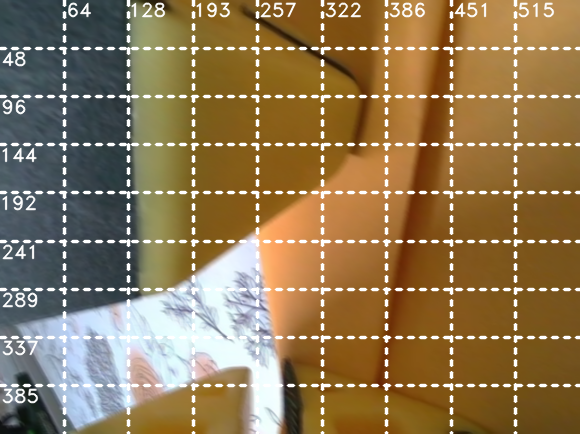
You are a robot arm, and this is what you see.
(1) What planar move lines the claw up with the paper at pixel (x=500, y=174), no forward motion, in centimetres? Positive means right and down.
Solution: (2.9, -5.3)
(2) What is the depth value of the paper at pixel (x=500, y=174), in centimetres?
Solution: 5.7
